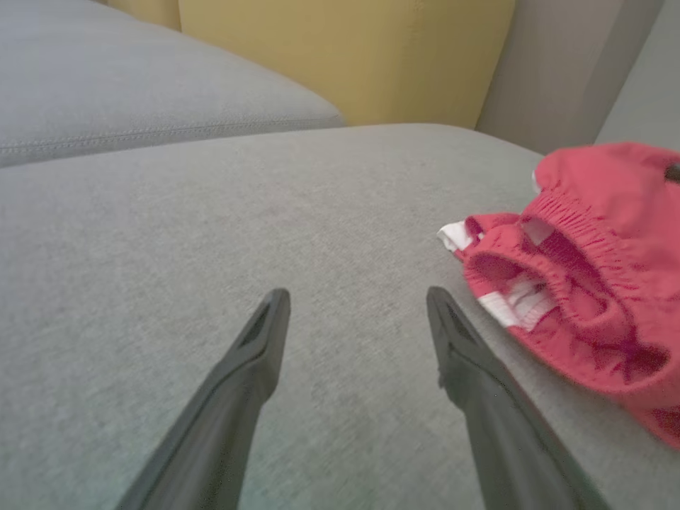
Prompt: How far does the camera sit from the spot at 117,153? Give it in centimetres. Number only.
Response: 28.1

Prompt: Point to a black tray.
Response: not in this picture

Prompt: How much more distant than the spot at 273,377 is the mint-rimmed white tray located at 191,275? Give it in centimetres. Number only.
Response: can't see any mint-rimmed white tray

